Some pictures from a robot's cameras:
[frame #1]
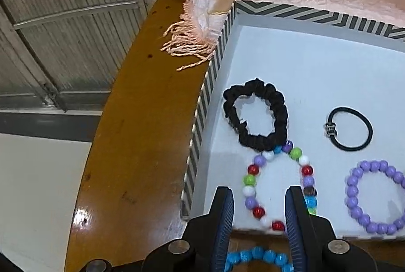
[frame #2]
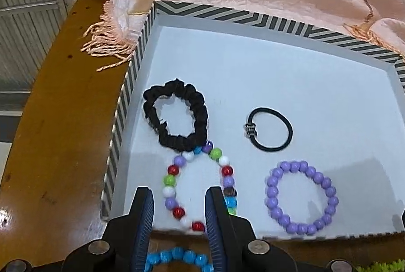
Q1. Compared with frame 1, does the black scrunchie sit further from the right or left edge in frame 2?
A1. right

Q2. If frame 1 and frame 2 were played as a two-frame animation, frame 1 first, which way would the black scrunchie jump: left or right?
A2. left

